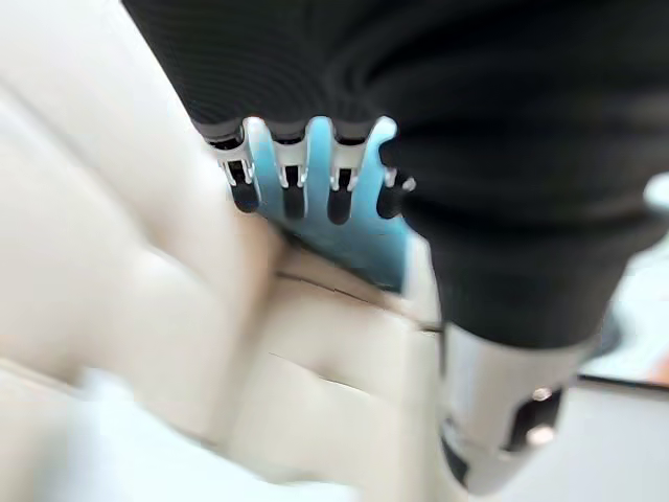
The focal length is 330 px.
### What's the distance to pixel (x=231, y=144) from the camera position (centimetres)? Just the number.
12.2

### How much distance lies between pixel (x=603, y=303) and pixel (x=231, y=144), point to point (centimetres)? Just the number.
12.1

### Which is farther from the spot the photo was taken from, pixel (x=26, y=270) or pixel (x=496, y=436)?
pixel (x=26, y=270)

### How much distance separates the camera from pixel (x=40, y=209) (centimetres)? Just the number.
29.1

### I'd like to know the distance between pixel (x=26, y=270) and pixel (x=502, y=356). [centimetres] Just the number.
37.7

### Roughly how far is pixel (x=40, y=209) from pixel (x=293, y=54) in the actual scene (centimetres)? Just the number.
34.4

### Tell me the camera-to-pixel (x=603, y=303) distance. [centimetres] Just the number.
6.6

